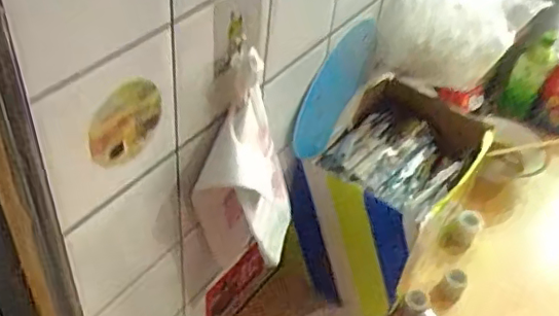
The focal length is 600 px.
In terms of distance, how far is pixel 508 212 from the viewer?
1251mm

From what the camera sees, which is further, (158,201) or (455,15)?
(455,15)

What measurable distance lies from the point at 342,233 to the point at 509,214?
0.49 meters

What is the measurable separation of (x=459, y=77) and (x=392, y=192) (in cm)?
26.5

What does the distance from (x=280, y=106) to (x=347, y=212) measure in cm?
22.6

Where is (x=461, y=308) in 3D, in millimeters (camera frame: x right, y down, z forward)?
(322, 265, 1058)

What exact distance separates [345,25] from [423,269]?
52.7 centimetres

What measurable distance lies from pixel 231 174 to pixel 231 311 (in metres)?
0.40

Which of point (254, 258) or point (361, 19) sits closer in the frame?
point (361, 19)

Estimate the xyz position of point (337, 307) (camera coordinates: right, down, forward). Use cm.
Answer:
(9.5, 24.3, 97.6)

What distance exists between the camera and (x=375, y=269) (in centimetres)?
94.4

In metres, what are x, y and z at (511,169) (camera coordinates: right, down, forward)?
(0.492, 0.024, 1.278)

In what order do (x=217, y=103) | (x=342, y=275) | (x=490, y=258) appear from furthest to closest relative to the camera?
(x=490, y=258), (x=342, y=275), (x=217, y=103)

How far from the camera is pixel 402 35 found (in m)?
0.96

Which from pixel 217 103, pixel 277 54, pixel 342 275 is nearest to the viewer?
pixel 217 103

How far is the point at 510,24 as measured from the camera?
991 mm

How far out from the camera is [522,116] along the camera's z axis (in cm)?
143.2

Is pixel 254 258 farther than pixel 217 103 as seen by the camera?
Yes

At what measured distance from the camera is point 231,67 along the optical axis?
0.62 metres

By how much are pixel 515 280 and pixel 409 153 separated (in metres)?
0.35

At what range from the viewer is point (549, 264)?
3.807 ft

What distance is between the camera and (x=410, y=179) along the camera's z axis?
3.170 feet

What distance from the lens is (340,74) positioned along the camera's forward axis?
90.3cm
